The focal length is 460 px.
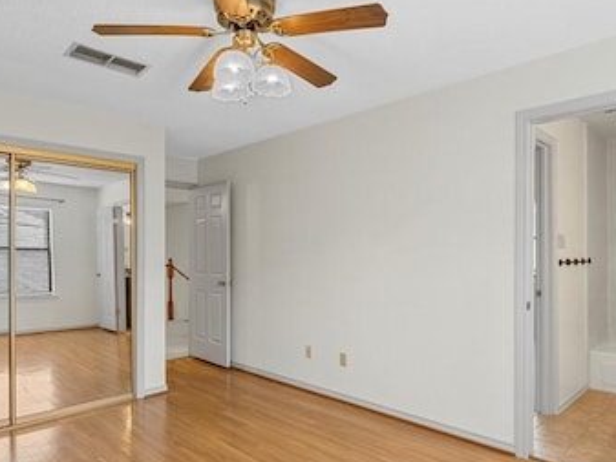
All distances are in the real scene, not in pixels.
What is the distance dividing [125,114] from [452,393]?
11.4 feet

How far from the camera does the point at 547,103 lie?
9.63ft

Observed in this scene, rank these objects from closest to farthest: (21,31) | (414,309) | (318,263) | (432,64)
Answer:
(21,31) → (432,64) → (414,309) → (318,263)

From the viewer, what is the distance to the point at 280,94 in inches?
83.3

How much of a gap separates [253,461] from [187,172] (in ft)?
12.8

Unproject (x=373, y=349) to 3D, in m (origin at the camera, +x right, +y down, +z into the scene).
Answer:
(0.55, 1.01, 3.87)

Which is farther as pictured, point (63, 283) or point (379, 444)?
point (63, 283)

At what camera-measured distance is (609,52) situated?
8.93 ft

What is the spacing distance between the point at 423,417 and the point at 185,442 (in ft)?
5.79

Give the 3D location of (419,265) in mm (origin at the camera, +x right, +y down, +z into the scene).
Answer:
(848, 276, 3560)

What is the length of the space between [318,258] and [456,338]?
153 centimetres

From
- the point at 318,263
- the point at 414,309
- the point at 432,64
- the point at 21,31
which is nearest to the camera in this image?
the point at 21,31

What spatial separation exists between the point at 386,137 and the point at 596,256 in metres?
2.82

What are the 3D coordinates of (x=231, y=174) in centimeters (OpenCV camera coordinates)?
(-91, -65, 544)

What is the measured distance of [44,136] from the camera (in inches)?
144

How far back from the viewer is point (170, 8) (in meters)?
2.30

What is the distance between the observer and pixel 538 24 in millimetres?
2547

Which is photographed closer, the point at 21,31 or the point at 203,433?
the point at 21,31

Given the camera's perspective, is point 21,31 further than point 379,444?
No

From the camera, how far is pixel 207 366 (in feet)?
17.4

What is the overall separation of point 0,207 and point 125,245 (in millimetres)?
995

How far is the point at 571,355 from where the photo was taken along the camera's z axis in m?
4.12

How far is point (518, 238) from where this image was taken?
3018 millimetres
